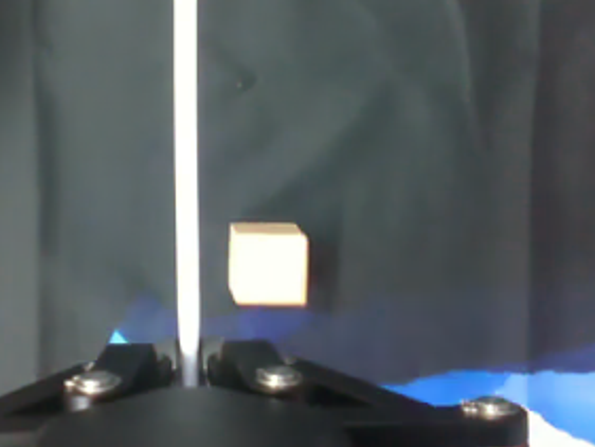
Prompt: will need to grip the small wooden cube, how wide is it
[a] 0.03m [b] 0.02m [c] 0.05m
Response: a

